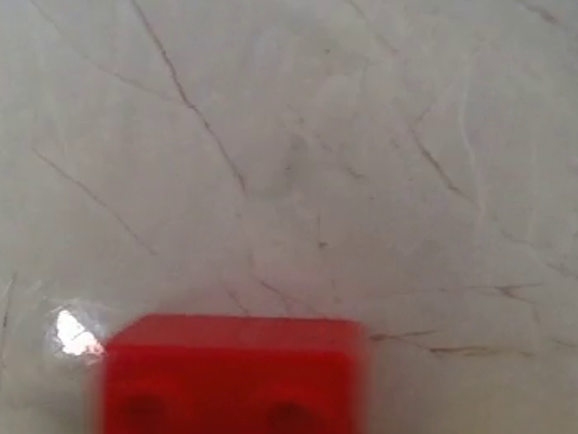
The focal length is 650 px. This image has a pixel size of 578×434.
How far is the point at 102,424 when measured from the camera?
7.6 centimetres

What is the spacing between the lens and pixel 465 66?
3.42 inches

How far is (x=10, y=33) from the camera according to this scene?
0.306 ft

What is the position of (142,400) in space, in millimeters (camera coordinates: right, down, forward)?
(-17, 22, 74)

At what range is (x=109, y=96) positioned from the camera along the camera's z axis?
9.2 cm

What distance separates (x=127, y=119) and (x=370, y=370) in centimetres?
5.0

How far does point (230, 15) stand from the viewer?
9.0cm

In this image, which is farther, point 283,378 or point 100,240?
point 100,240

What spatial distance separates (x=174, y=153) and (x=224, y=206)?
0.010 m

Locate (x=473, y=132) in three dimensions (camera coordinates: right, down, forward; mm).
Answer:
(24, -11, 87)

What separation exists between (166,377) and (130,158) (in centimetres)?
3.4

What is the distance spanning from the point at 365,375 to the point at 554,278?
2.8 centimetres

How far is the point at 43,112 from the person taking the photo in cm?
9.3

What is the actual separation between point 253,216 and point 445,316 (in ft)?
0.098

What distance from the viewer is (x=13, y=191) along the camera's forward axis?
95 millimetres

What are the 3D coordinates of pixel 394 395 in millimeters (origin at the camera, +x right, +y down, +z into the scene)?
(15, 25, 90)

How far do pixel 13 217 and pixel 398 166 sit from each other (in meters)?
0.057

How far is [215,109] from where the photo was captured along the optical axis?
0.298ft

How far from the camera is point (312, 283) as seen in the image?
9.0 centimetres

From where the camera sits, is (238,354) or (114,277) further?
(114,277)
